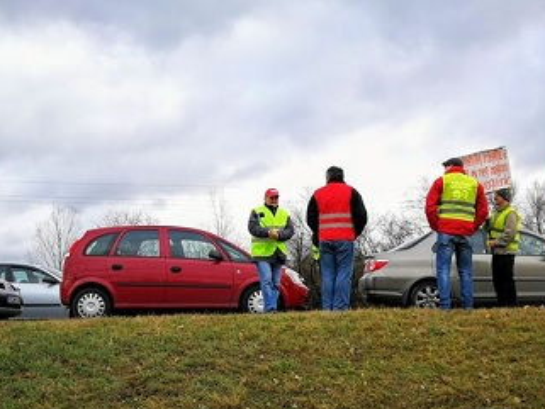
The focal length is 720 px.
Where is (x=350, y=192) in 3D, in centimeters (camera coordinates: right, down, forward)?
(108, -16, 991)

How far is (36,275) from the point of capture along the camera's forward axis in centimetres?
1557

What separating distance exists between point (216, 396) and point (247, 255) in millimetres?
5493

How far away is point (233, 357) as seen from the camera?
7515mm

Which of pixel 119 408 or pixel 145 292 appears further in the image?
pixel 145 292

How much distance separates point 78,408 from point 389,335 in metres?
3.29

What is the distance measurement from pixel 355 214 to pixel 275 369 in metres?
3.33

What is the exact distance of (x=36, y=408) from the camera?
6588mm

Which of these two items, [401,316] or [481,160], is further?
[481,160]

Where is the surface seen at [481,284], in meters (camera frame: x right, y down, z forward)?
(3.33, 1.27, 11.19)

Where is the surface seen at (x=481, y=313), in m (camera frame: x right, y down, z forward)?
(2.52, 1.31, 8.47)

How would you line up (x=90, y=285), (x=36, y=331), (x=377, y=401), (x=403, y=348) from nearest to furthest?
(x=377, y=401) < (x=403, y=348) < (x=36, y=331) < (x=90, y=285)

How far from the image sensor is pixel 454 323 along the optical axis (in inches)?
318

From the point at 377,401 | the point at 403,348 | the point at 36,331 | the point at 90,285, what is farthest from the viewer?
the point at 90,285

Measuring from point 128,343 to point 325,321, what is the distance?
225 cm

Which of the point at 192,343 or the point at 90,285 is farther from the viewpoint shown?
the point at 90,285

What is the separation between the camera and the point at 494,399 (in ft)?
20.1

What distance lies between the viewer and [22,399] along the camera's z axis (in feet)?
22.3

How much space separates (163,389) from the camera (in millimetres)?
6830

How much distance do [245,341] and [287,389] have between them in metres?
1.39

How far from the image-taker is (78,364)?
7570 mm

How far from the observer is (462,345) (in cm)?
735

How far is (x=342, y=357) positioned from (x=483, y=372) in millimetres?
1447
